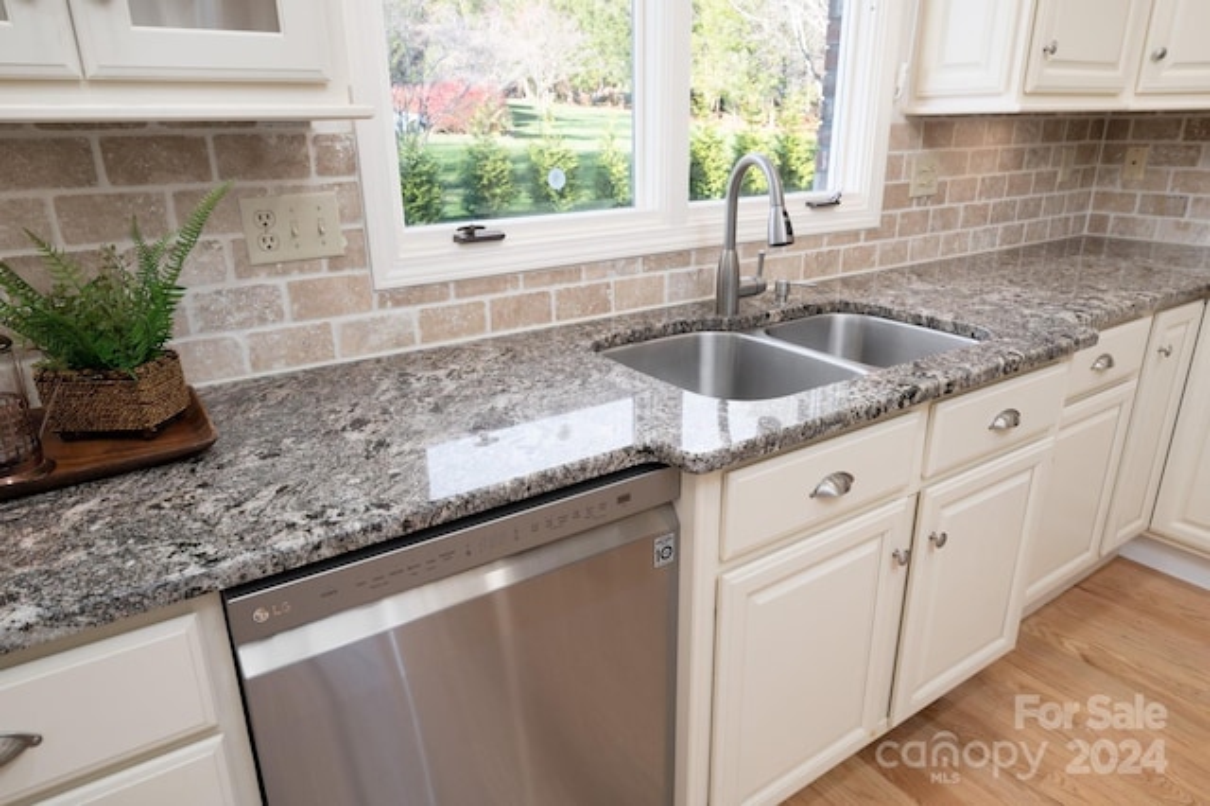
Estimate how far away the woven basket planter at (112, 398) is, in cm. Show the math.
Edges: (41, 406), (189, 387)
Actual size ≈ 20.4 cm
Apparent size = √((189 - 41)² + (406 - 387)²) = 149 px
Focal length ≈ 760 px
Depth = focal length · actual size / apparent size = 760 · 20.4 / 149 = 104.1 cm
